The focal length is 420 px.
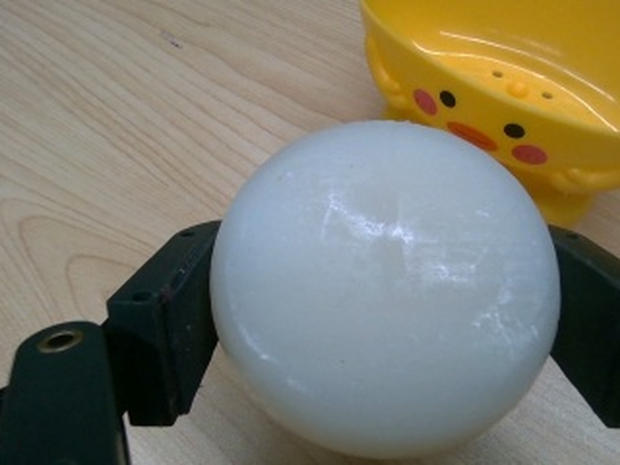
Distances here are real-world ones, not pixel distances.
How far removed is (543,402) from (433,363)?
84mm

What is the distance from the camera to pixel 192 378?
77 millimetres

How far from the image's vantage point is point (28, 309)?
0.496ft

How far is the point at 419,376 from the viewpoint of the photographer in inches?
2.51

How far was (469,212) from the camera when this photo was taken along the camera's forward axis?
72 millimetres

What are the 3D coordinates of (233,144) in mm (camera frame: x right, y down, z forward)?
(-32, -38, 182)

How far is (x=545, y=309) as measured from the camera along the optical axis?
7.0cm

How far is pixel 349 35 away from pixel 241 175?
0.329 ft

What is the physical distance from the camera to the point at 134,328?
0.223ft

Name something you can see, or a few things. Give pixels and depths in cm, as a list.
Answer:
- yellow bowl (568,88): 15.3 cm
- white ball (384,291): 6.8 cm

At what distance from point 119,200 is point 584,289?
0.161 meters

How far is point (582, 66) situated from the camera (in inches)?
5.88

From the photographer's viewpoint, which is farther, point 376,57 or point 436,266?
point 376,57

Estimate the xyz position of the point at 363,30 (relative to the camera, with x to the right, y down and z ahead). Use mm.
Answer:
(28, -105, 217)

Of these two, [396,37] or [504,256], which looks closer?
[504,256]

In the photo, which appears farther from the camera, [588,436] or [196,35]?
[196,35]

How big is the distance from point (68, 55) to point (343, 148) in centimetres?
20.6

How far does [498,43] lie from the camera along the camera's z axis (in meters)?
0.162
